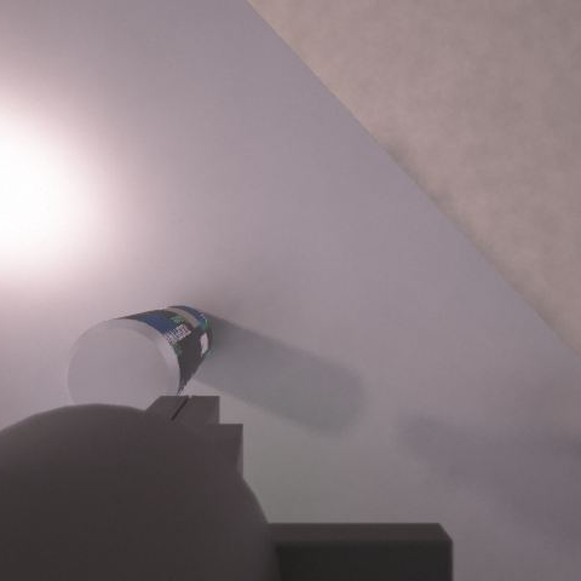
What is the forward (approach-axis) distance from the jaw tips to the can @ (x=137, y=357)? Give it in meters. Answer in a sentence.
Measured along the approach axis, the fingertips are short of the can @ (x=137, y=357) by 0.021 m.

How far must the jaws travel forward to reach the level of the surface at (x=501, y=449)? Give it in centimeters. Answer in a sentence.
Depth-wise, along the approach, the surface at (x=501, y=449) lies in front of the fingers by 16.3 cm.

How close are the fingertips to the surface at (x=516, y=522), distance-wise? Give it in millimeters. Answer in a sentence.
From the end effector fingertips to the surface at (x=516, y=522) it is 320 mm.

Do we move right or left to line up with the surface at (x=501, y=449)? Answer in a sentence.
In this image, the surface at (x=501, y=449) sits on the gripper's right.

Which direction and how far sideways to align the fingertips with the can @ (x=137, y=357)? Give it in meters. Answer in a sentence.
The sideways correction needed to align the end effector with the can @ (x=137, y=357) is 0.028 m to the left.

